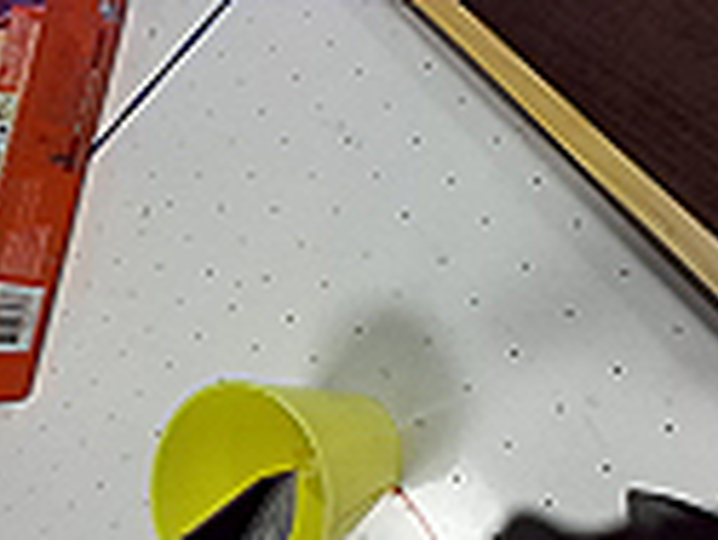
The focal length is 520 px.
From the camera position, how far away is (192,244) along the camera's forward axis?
0.965 ft

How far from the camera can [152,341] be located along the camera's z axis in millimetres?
297

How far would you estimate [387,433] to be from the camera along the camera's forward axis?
0.702 ft

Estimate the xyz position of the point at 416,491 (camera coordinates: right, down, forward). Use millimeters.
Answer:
(24, 93, 218)

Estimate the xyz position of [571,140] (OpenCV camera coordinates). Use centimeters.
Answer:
(8.1, -5.0, 19.6)

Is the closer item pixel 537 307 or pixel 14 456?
pixel 537 307

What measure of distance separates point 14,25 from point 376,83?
0.23 m

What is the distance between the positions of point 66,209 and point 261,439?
0.21 m

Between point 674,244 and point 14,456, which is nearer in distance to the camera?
point 674,244

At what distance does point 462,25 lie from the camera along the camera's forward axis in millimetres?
226

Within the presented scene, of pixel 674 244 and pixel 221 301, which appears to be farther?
pixel 221 301

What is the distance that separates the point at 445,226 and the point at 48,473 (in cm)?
28.1

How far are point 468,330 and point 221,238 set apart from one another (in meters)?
0.14

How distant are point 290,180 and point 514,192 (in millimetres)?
115

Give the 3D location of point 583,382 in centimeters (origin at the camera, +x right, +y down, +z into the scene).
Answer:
(8.5, 4.3, 19.5)

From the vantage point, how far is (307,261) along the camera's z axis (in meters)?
0.26

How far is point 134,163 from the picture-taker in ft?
1.06

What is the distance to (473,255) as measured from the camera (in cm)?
22.1

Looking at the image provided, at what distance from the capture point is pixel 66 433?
1.041 feet

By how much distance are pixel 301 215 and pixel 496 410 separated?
13.2 centimetres

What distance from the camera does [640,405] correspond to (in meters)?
0.18

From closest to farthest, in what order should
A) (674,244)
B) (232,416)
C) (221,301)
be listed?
(674,244) → (232,416) → (221,301)

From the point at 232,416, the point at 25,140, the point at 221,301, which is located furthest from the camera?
the point at 25,140
